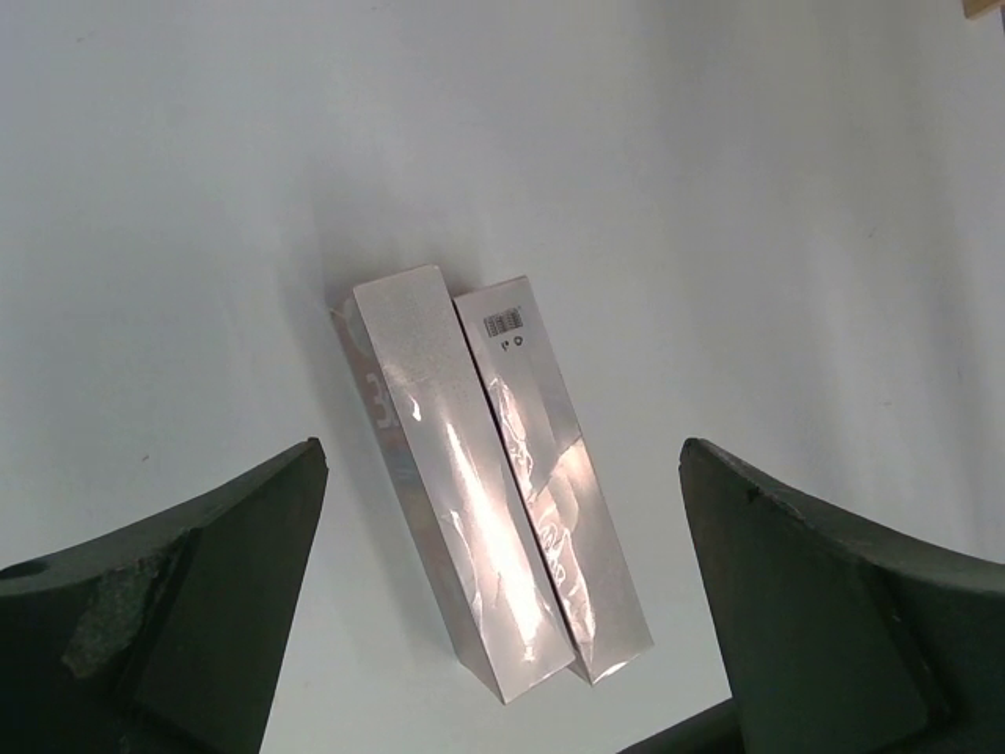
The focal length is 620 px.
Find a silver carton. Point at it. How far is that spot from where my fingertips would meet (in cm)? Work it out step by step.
Where the fingertips would meet: pixel (500, 454), depth: about 14.9 cm
Silver carton: pixel (500, 318), depth: about 28.6 cm
Ahead = object depth - fingertip depth = 28.6 - 14.9 = 13.7 cm
Right of the fingertips: about -0.2 cm
Down from the fingertips: about -4.7 cm
Total distance = sqrt(ahead^2 + right^2 + down^2) = sqrt(13.7^2 + (-0.2)^2 + (-4.7)^2) = 14.5 cm
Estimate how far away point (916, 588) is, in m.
0.064
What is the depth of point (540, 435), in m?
0.291
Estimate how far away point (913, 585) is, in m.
0.064
